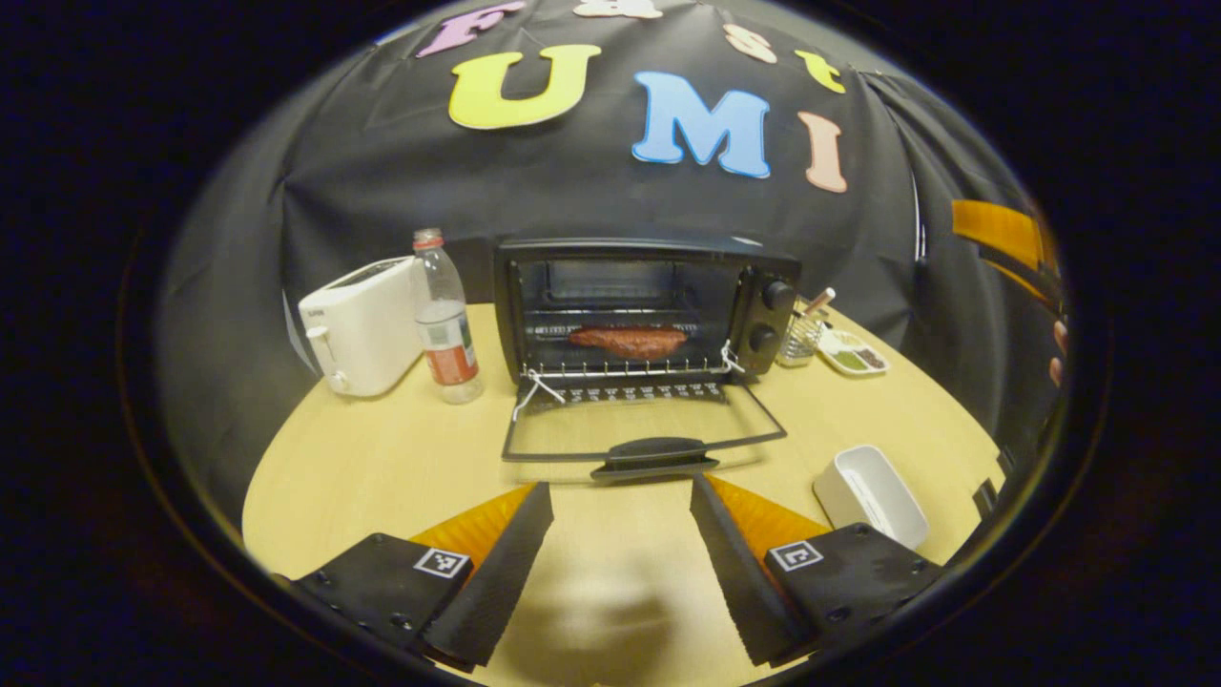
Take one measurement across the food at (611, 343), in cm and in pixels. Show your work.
Actual size ≈ 12.7 cm
Endpoints: (574, 343), (681, 343)
Size in pixels = 681 − 574 = 107 px
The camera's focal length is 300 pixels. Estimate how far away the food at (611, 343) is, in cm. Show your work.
Depth = focal length × actual size ÷ size in pixels = 300 × 12.7 ÷ 107 = 35.6 cm
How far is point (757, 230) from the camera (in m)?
0.665
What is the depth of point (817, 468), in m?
0.260
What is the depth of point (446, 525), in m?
0.090
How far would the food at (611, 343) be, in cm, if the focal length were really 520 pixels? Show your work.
Depth = focal length × actual size ÷ size in pixels = 520 × 12.7 ÷ 107 = 61.7 cm
